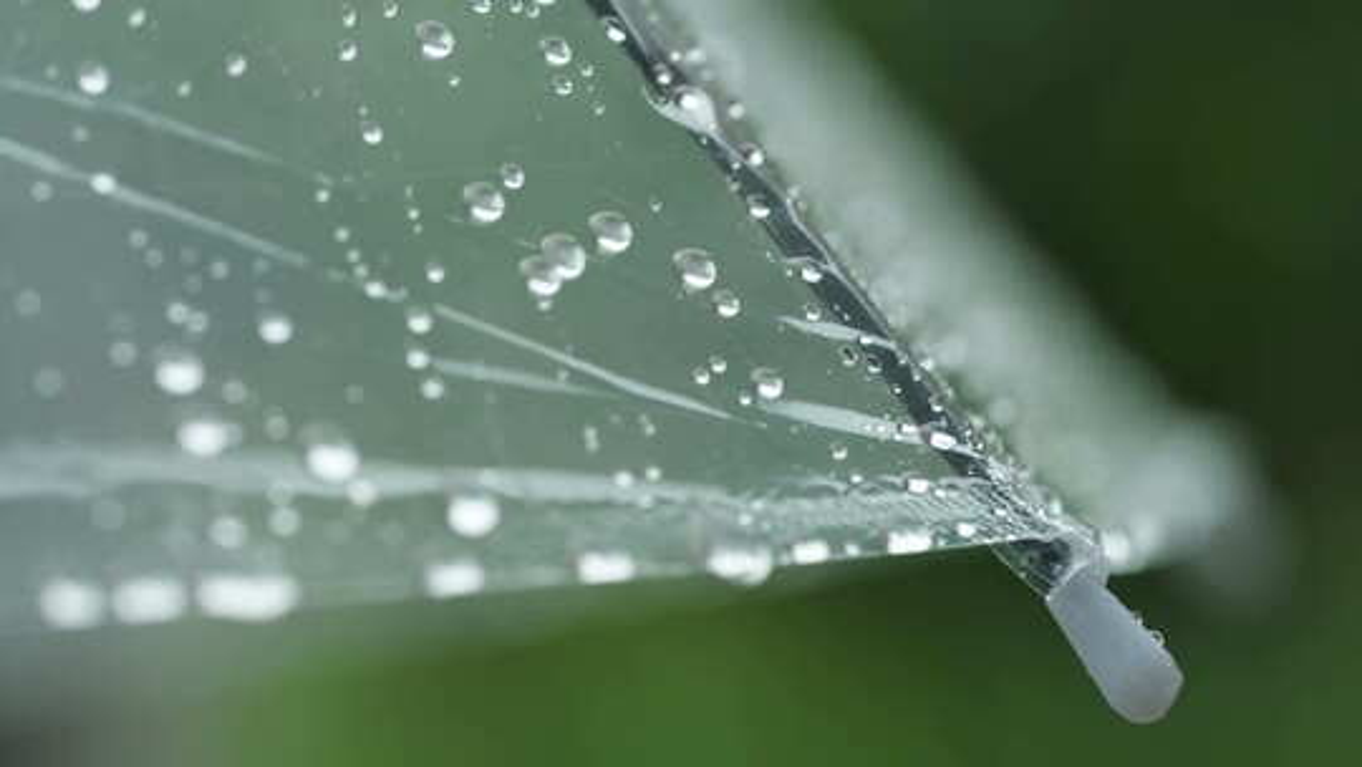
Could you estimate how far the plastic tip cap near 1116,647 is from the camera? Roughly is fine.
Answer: 0.27m.
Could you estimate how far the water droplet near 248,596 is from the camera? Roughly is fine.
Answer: 0.23m.
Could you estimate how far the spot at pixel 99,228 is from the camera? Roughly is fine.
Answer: 0.26m.
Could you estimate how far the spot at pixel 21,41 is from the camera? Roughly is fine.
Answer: 0.28m.
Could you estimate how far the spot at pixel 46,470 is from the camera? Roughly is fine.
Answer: 0.23m.
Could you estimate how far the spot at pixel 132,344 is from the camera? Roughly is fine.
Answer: 0.25m.
